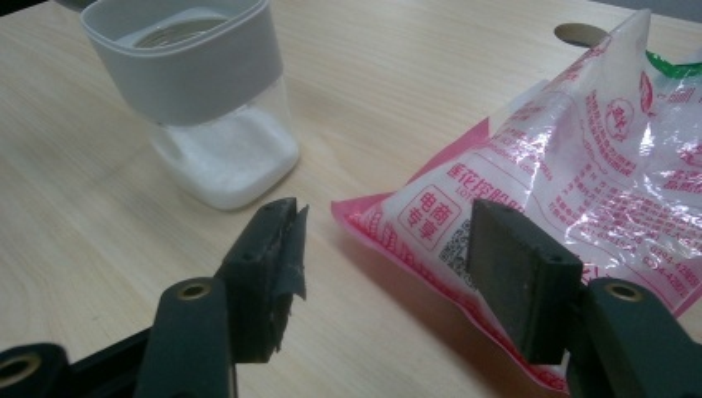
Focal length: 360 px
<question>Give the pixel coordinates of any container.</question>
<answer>(199, 75)</answer>
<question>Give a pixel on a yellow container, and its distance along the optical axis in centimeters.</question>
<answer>Not in this picture.</answer>
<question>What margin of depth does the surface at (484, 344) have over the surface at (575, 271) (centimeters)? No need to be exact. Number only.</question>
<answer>10</answer>
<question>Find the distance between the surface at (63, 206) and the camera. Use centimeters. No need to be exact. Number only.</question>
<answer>23</answer>
